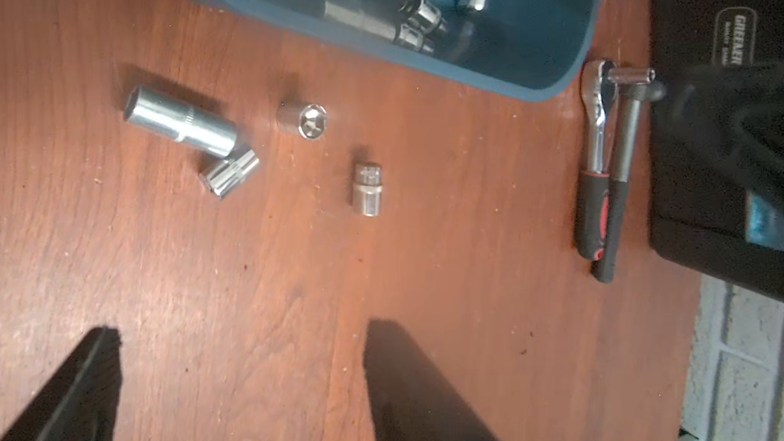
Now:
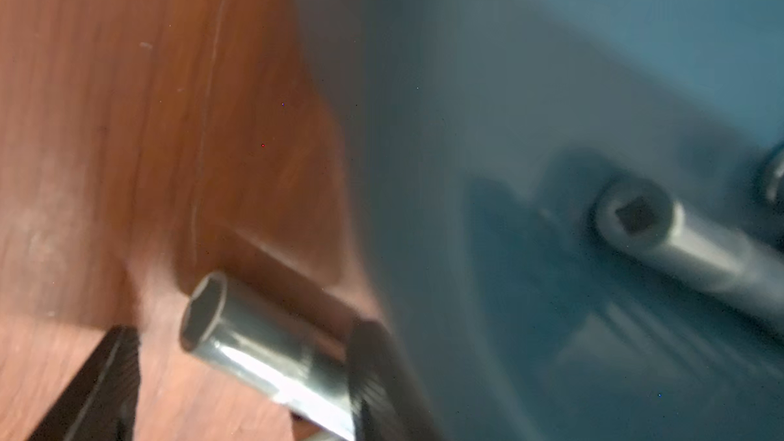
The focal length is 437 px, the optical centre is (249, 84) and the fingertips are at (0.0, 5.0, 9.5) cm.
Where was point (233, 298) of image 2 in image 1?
[145, 90]
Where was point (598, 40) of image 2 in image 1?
out of view
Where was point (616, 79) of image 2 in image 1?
out of view
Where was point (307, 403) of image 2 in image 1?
[195, 134]
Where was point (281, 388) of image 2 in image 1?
[180, 131]
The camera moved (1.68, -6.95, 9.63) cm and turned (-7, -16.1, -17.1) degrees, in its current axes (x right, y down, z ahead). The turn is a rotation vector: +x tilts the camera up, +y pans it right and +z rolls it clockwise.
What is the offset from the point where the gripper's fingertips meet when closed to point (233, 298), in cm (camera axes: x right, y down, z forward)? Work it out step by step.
Same point in image 1: (145, 90)
Lens distortion: small
Corrected for the turn = (145, 90) rotated by (7, 16.1, 17.1) degrees = (278, 25)
Shift in y = 25 - 298 = -273 px
Pixels from centre = 25 - 84 = -59 px
Depth = (focal length · move down - pixels from centre · move ahead) / shift = (437 · (-6.95) - (-59) · 9.63) / (-273) = (-3037.15 - (-568.17)) / (-273) = -2468.98 / (-273) = 9.0 cm
Right of the camera ≈ -0.3 cm
Down from the camera ≈ 4.1 cm
From the fingertips = (right, down, depth) - fingertips = (-0.3, 4.1, 9.0) - (0.0, 5.0, 9.5) = (-0.3, -0.9, -0.5) cm
Would closing now pinch that exact spot? maybe
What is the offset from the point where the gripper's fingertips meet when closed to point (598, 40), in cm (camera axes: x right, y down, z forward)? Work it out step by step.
Same point in image 1: out of view, so can't triangulate
Depth by eye ≈ 9.0 cm
Right of the camera = (x - centre x) · depth / focal length = (598 - 249) · 9.0 / 437 = 7.2 cm
Down from the camera = (y - centre y) · depth / focal length = (40 - 84) · 9.0 / 437 = -0.9 cm
From the fingertips = (right, down, depth) - fingertips = (7.2, -0.9, 9.0) - (0.0, 5.0, 9.5) = (7.2, -5.9, -0.5) cm
Would closing now pinch that exact spot? no
